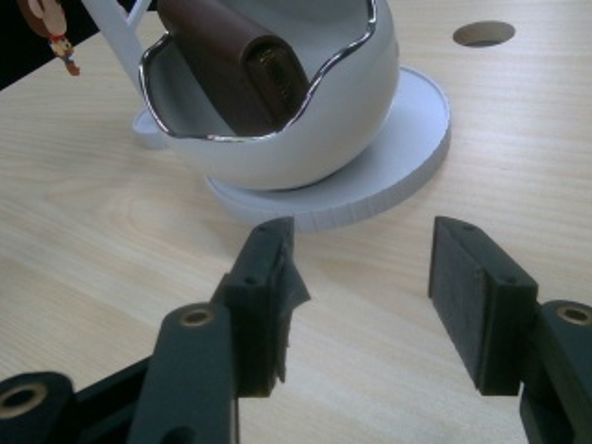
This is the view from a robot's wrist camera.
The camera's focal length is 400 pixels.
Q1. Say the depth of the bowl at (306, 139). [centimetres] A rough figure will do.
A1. roughly 18 centimetres

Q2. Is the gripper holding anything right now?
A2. No, the gripper's jaws are open and nothing is between them.

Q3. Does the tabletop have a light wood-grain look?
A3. Yes, the tabletop has a light wood-grain look.

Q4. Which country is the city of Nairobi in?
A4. Kenya

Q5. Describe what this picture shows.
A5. An open black gripper is over a light wooden table, facing a white bowl with a wavy silver rim that holds a dark brown object and sits on a round pale base.

